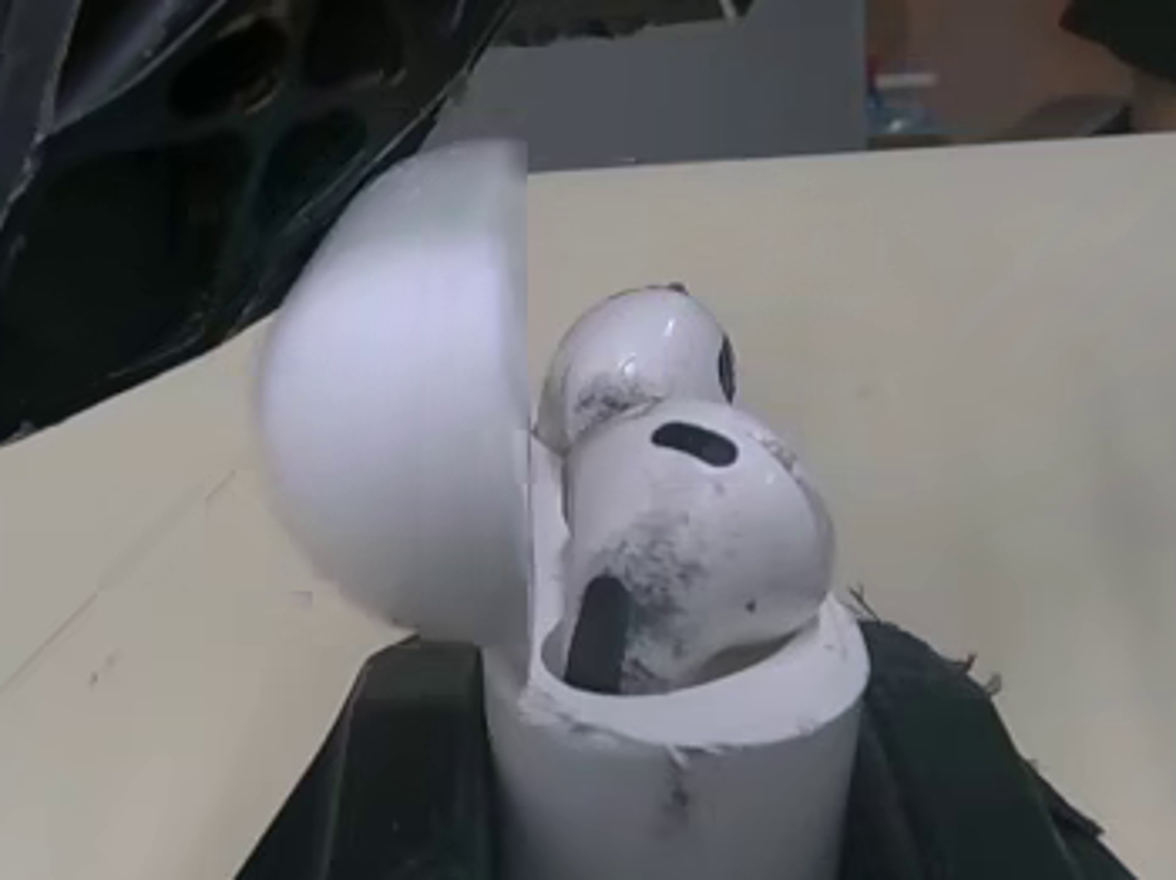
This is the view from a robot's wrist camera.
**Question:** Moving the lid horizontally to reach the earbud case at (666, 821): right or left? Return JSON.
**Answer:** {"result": "right"}

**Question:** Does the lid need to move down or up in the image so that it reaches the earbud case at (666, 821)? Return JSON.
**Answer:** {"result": "down"}

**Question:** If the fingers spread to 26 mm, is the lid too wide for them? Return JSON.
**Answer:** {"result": false}

